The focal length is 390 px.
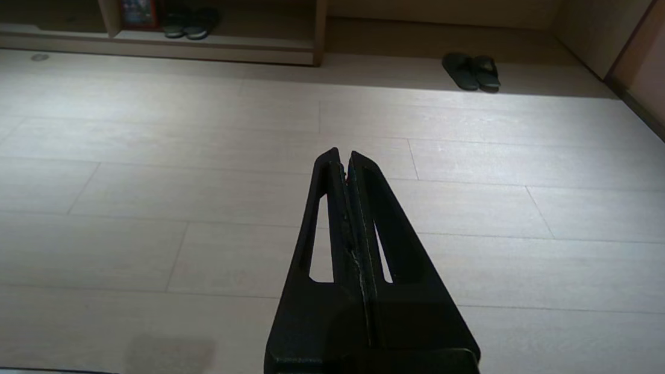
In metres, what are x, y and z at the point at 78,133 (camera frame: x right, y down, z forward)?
(-0.771, -0.163, 1.138)

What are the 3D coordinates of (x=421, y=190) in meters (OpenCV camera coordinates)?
(0.247, 0.007, 1.092)

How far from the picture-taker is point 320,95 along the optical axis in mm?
1405

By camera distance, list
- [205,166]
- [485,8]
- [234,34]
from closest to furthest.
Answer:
[205,166]
[234,34]
[485,8]

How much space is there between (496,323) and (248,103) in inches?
38.85

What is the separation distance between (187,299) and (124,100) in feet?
2.698

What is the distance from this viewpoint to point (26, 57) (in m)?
1.426

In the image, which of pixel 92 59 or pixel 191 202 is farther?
pixel 92 59

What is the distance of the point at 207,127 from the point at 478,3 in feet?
4.854

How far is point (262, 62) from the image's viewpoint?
153.6 cm

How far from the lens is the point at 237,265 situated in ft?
2.823

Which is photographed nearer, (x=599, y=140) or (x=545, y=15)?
(x=599, y=140)

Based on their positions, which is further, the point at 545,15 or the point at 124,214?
the point at 545,15

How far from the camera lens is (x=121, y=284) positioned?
31.49 inches

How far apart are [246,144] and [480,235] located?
27.48 inches

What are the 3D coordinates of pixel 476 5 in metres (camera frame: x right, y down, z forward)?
(0.702, -0.890, 1.900)

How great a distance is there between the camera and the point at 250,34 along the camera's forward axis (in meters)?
1.570

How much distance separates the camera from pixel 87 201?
3.124ft

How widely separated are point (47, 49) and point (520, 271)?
1.818m

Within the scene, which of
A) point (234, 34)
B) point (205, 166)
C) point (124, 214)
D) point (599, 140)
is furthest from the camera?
point (234, 34)

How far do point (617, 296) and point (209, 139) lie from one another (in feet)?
3.664

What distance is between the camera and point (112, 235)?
2.903 ft

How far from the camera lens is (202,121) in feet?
4.040
